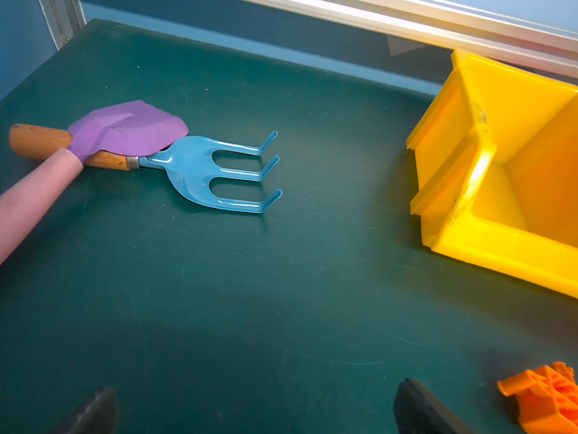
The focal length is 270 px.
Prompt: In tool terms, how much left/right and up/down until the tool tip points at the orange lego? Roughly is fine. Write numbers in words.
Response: Right sixteen centimetres; down six centimetres

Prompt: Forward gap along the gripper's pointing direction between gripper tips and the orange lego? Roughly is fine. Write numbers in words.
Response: Two centimetres

